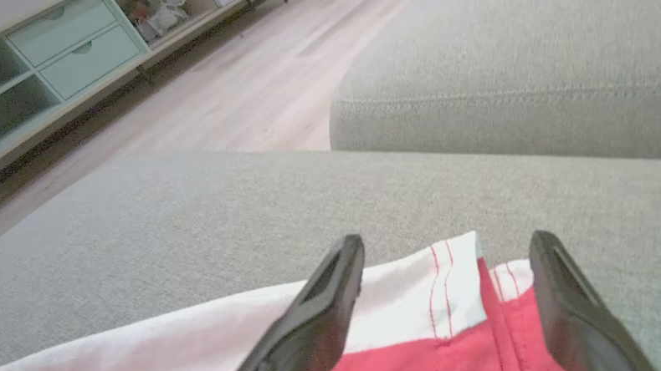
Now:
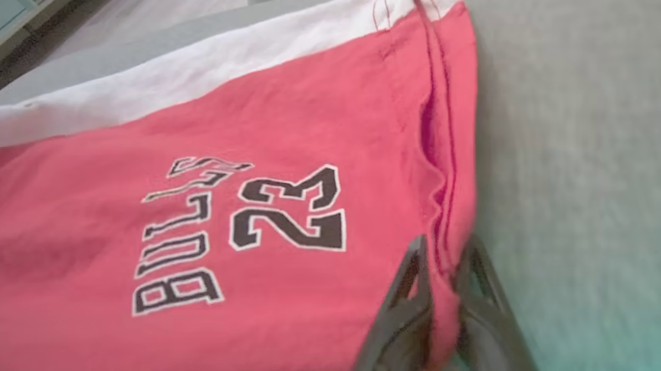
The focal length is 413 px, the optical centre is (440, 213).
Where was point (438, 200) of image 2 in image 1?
out of view
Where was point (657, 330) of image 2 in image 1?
out of view
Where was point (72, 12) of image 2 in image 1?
[181, 56]
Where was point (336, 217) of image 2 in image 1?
out of view
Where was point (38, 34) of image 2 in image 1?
[148, 74]
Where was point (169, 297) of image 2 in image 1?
out of view
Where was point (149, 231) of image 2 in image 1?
out of view
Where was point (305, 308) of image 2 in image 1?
out of view
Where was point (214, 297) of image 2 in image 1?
out of view
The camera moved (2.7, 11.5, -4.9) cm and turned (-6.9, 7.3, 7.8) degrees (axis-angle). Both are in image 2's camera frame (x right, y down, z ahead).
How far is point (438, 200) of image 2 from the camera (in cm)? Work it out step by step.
Same point in image 1: out of view, so can't triangulate
Depth ≈ 10.5 cm
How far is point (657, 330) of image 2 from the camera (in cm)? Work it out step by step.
Same point in image 1: out of view, so can't triangulate
Depth ≈ 8.5 cm
